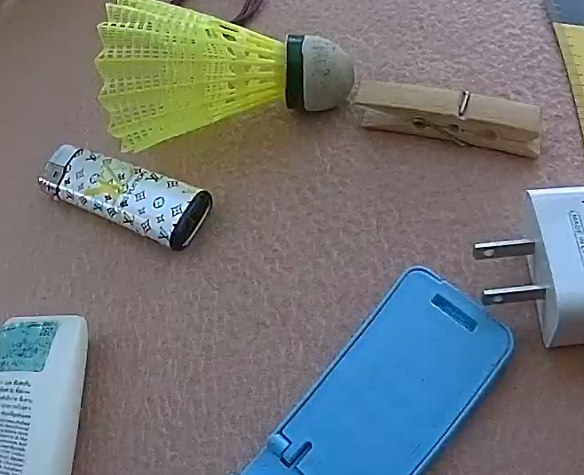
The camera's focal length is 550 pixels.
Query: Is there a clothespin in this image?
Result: yep
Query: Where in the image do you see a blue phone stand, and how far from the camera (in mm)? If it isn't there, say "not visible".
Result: [385, 407], 132mm
